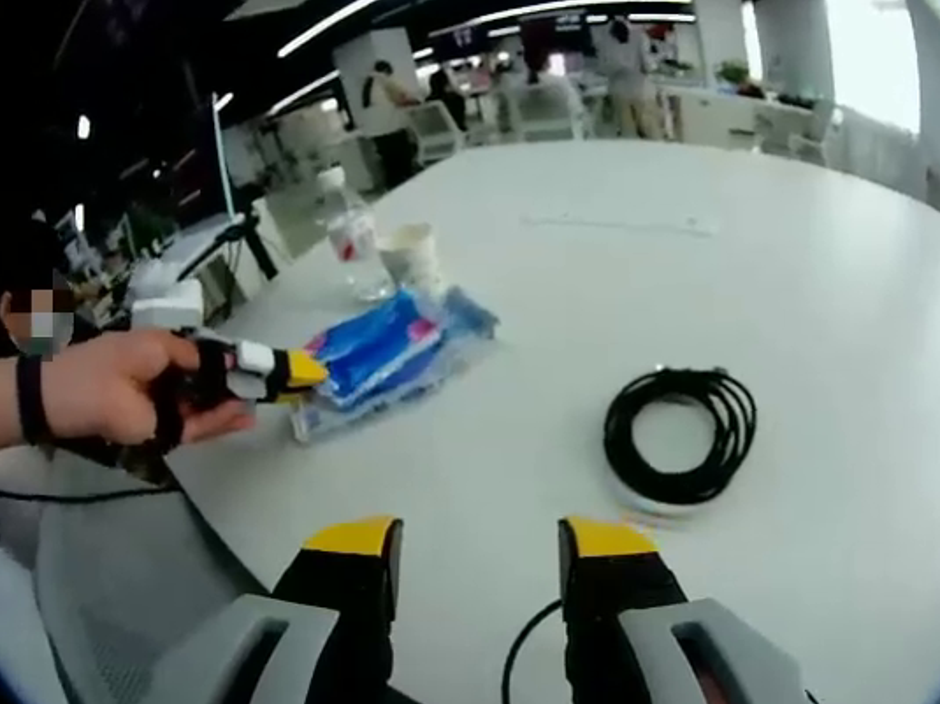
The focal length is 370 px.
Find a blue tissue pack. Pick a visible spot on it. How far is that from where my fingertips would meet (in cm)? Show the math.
Where the fingertips would meet: pixel (501, 494), depth ~ 12.8 cm
Blue tissue pack: pixel (396, 352), depth ~ 35.3 cm
Forward = object depth - fingertip depth = 35.3 - 12.8 = 22.5 cm
Right of the fingertips ~ -8.3 cm
Down from the fingertips ~ -4.7 cm
Distance = sqrt(forward**2 + right**2 + down**2) = sqrt(22.5**2 + (-8.3)**2 + (-4.7)**2) = 24.4 cm
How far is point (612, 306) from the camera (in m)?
0.35
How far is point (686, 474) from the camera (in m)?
0.20
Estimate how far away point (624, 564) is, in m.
0.07
